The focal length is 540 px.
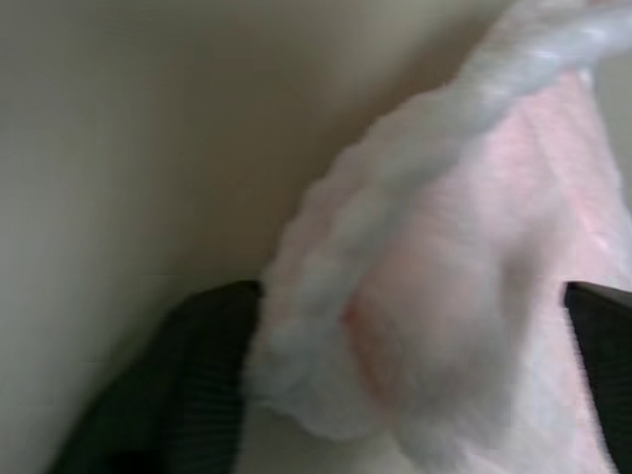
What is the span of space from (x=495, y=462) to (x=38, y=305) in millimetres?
86

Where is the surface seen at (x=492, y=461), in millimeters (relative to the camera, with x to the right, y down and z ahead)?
(35, 44, 102)

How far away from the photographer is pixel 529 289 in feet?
0.365

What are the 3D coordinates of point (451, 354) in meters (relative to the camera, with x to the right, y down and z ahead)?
(0.025, 0.022, 0.097)

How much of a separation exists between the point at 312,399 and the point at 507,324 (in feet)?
0.145

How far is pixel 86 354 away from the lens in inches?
3.06

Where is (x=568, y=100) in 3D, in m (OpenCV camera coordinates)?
(0.059, -0.032, 0.123)

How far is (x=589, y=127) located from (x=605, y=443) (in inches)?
3.22

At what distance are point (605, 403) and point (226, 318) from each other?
65 millimetres

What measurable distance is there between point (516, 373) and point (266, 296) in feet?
0.190

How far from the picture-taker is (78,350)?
7.7 centimetres

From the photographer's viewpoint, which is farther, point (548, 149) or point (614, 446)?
point (548, 149)

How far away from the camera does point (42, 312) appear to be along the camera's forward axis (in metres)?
0.074

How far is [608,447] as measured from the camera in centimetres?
8.5

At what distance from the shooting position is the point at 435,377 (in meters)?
0.095

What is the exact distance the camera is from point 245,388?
3.08 inches

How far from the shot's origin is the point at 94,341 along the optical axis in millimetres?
78

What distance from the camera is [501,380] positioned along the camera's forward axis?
0.340 ft

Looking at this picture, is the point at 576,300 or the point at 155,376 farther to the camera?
the point at 576,300

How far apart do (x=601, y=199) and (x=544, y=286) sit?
0.042 metres
